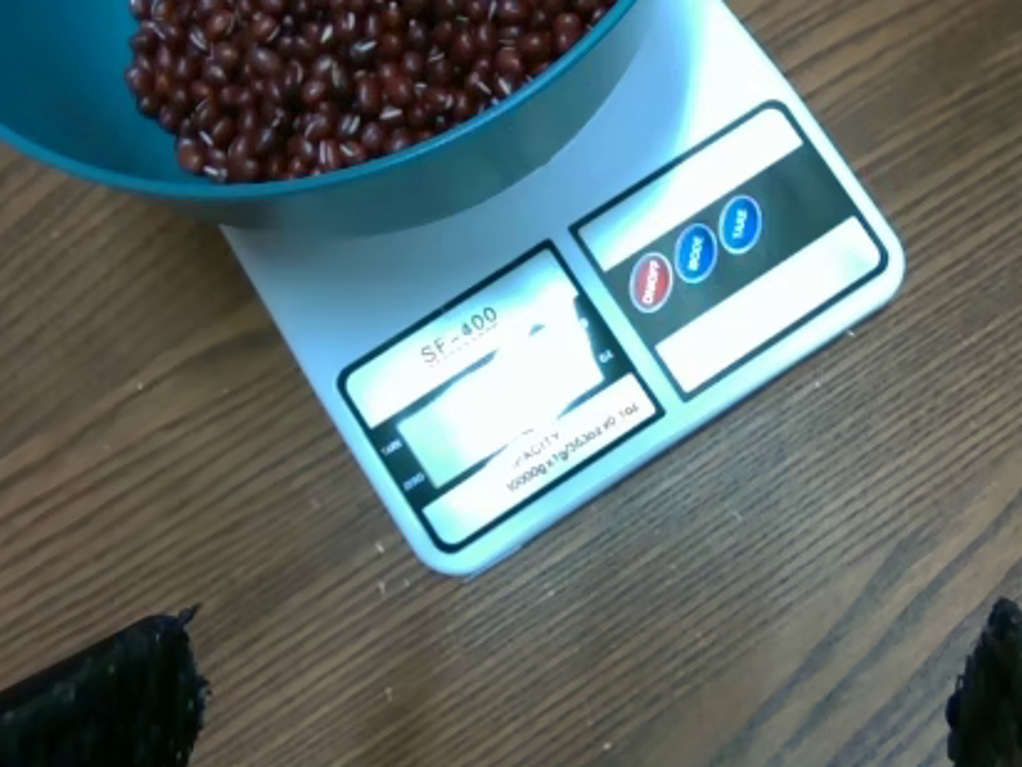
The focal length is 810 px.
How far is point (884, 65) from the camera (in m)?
0.242
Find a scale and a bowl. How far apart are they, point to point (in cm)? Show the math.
Scale: at (527, 338), depth ≈ 21.2 cm
Bowl: at (3, 3), depth ≈ 17.4 cm
Offset across the image ≈ 13.2 cm
Depth offset = 21.2 - 17.4 = 3.8 cm
Straight-line distance = √(offset across the image² + depth offset²) = √(13.2² + 3.8²) = 13.7 cm
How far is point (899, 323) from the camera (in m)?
0.226
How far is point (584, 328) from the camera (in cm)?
21.2
